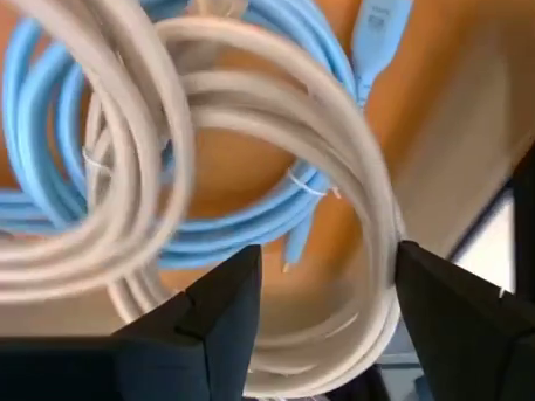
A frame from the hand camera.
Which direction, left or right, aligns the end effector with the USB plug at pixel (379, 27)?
right
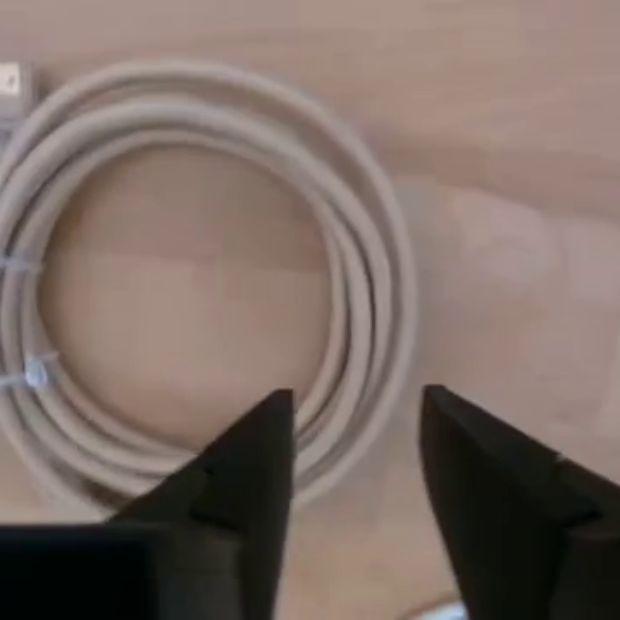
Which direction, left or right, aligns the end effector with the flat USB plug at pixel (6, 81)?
left
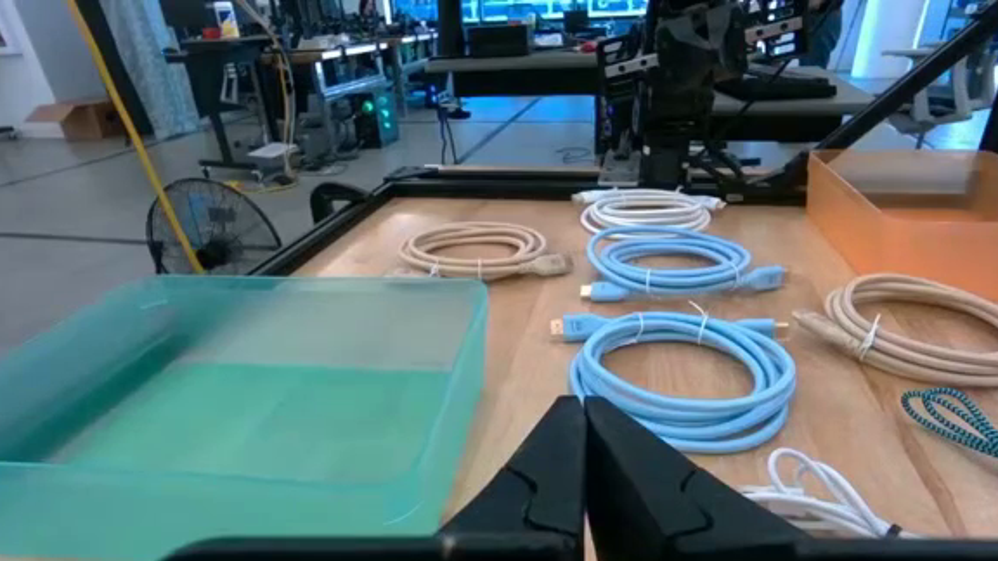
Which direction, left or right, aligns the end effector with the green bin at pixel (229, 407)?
left
